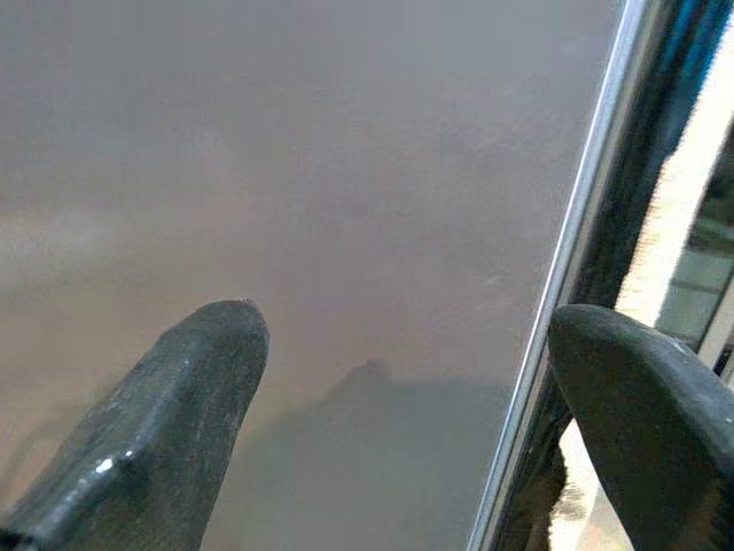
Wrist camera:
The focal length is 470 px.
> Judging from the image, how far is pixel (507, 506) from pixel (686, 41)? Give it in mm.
About 179 mm.
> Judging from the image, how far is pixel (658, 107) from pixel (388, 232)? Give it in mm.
About 95 mm.
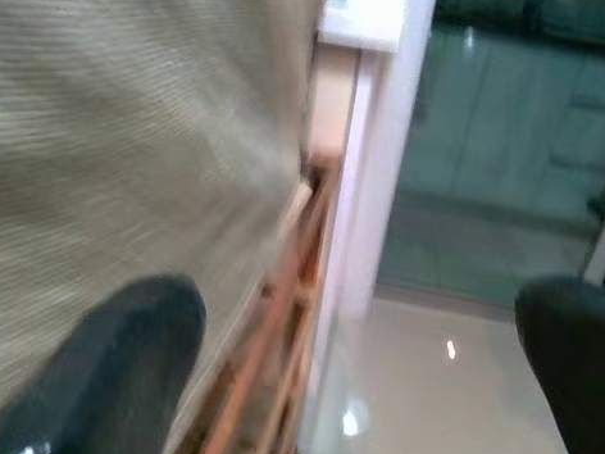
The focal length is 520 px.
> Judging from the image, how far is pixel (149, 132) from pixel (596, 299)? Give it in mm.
About 105 mm.
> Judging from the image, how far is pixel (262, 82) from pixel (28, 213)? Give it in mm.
About 132 mm.
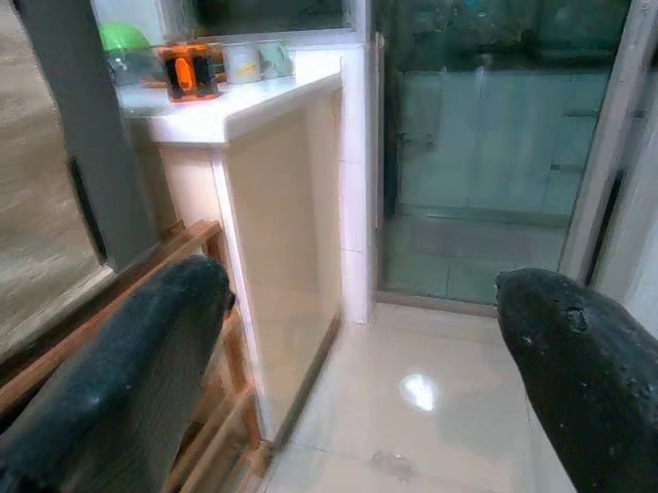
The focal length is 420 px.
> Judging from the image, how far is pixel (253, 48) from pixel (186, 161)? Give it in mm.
About 385 mm.
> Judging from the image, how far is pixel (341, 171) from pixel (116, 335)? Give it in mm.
About 950 mm.
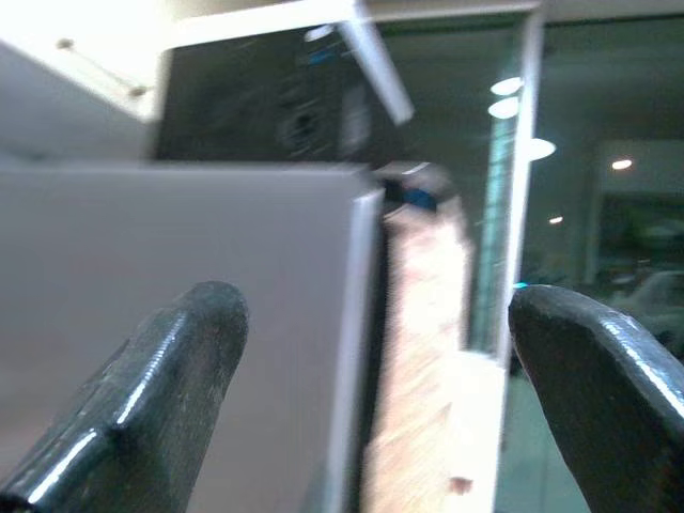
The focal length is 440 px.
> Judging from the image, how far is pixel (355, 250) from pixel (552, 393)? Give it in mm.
About 149 mm.
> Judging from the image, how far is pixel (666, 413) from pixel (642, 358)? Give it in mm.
About 9 mm.
